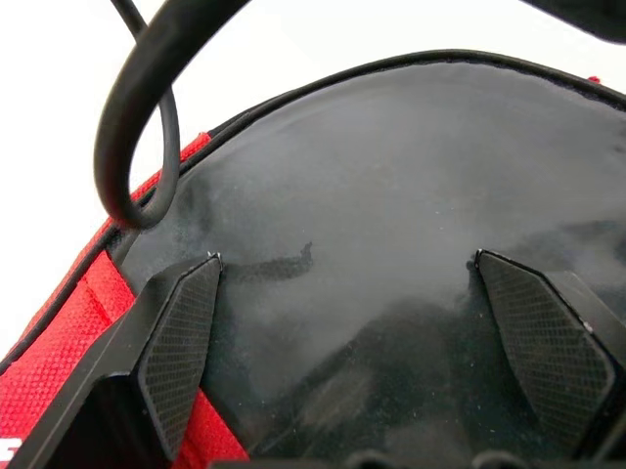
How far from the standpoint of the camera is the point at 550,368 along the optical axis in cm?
7.2

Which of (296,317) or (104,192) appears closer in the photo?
(104,192)

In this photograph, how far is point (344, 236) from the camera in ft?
0.356

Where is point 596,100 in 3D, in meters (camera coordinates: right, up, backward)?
(0.091, 0.043, -0.121)

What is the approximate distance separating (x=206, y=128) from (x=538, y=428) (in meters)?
0.143

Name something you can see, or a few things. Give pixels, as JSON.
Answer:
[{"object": "black cable", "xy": [137, 118]}]

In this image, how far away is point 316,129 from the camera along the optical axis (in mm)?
125

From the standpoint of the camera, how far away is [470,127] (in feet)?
0.402

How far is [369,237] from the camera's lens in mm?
108

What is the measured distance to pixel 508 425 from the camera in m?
0.083

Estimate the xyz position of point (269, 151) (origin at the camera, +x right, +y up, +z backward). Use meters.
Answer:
(-0.012, 0.026, -0.121)

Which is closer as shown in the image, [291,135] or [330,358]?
[330,358]

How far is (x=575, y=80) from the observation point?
12.2 cm

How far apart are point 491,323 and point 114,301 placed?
0.095m

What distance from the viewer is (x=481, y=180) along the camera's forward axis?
115mm

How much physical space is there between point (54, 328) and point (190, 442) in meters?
0.047

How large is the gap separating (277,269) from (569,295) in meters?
0.066
